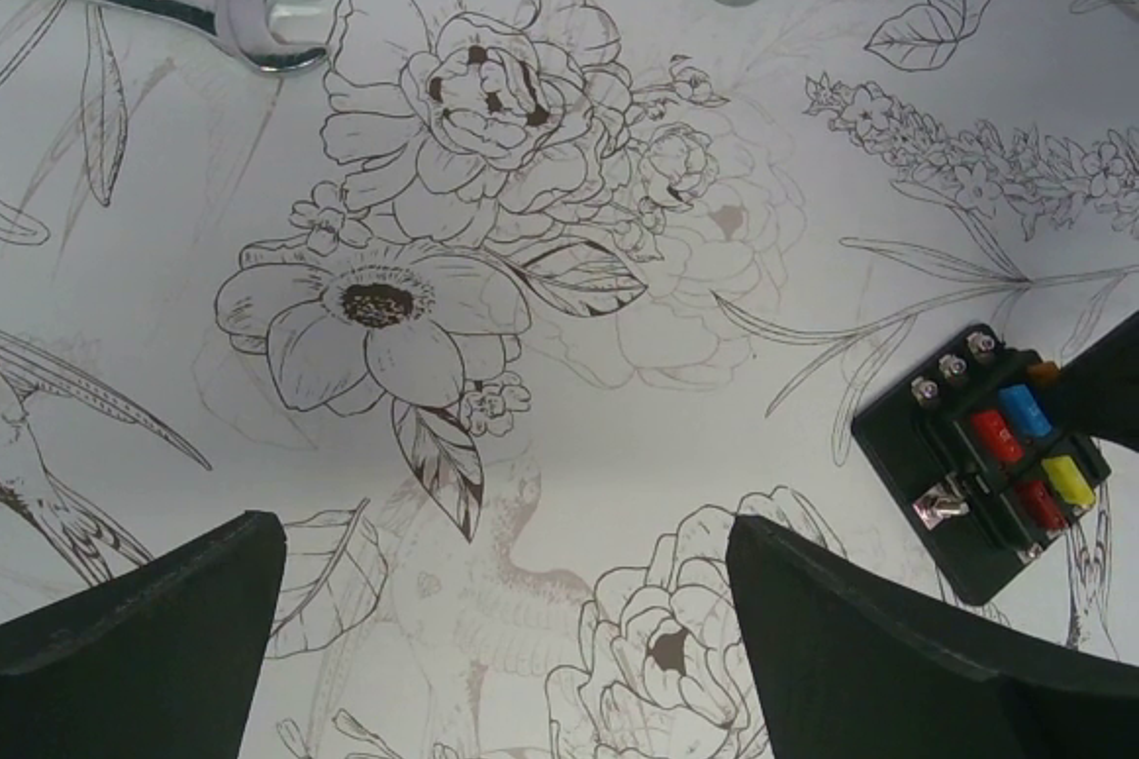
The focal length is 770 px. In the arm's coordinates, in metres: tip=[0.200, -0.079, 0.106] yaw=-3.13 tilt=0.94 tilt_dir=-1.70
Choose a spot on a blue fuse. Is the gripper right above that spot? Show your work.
Blue fuse: pixel (1024, 412)
Spot straight below the gripper: (433, 507)
Error right in the image ≈ 0.204 m
Error up in the image ≈ 0.032 m
Image right, in the arm's axes = (cos(yaw), sin(yaw)) = (cos(-3.13), sin(-3.13)) = (-1.000, -0.012)
Image up, in the arm's axes = (-sin(yaw), cos(yaw)) = (0.012, -1.000)
Move = error right · image right + error up · image up = 0.204 · (-1.000, -0.012) + 0.032 · (0.012, -1.000) = (-0.204, -0.034) m
New position = tip + move = (0.200, -0.079) + (-0.204, -0.034) = (-0.004, -0.113) m
Length of the move = √((-0.204)² + (-0.034)²) = 0.207 m
Lined up (within 0.02 m)? 0.207 ≥ 0.02, so no
